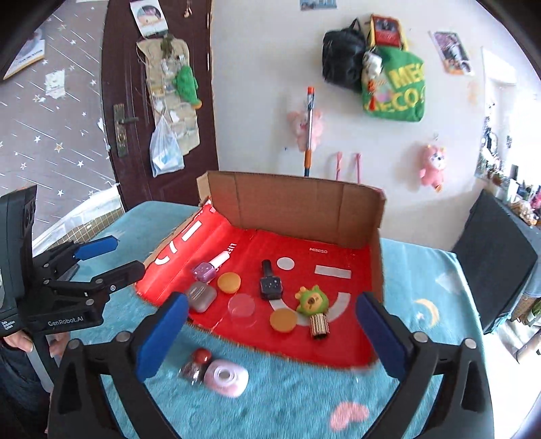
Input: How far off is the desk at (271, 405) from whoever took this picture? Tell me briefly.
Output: The depth of the desk at (271, 405) is 181mm.
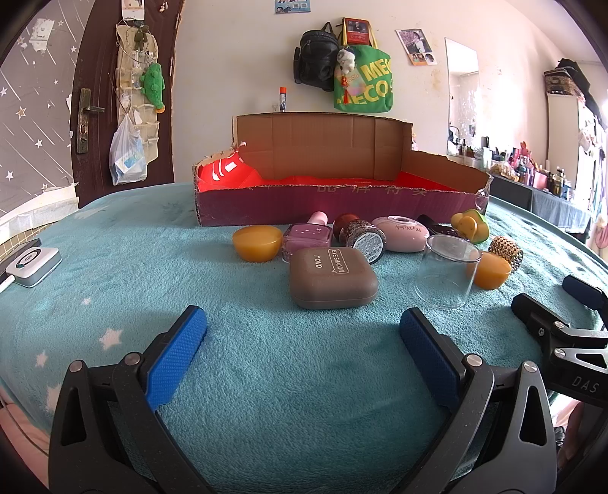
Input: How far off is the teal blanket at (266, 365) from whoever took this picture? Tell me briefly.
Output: The depth of the teal blanket at (266, 365) is 87mm.
